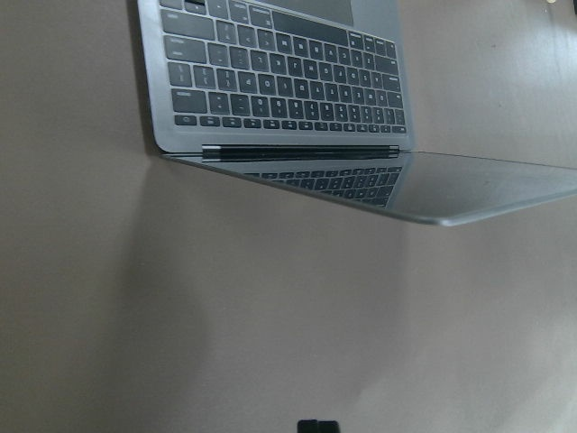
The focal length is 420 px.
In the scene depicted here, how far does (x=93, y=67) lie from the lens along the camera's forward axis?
265 mm

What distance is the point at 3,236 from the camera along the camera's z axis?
228 mm

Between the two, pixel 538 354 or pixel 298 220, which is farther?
pixel 538 354

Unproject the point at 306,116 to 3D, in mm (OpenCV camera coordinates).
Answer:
(16, -90, 368)

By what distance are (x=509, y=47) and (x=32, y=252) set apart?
2.457ft

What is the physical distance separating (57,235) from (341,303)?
0.245 m

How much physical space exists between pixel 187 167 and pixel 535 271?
24.37 inches

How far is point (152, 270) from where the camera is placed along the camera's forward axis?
11.02 inches

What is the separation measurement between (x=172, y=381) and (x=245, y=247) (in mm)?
108

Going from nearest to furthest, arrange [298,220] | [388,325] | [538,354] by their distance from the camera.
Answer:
[298,220] → [388,325] → [538,354]

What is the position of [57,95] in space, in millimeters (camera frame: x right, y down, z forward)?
(-139, -74, 251)

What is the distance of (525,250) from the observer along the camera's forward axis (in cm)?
66.2

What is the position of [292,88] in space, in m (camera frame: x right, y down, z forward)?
(0.003, -0.112, 0.360)

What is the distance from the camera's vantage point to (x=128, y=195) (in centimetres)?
27.3

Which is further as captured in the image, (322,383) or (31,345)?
(322,383)

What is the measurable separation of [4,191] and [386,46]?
1.263 ft

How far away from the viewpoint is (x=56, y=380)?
0.239 meters

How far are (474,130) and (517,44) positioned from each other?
25.0cm

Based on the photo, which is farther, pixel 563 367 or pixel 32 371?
pixel 563 367

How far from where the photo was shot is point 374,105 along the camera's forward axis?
431 mm

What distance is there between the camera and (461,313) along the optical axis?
1.720 ft

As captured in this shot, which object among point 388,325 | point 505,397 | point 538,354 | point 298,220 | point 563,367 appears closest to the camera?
point 298,220

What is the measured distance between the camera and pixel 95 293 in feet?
0.839
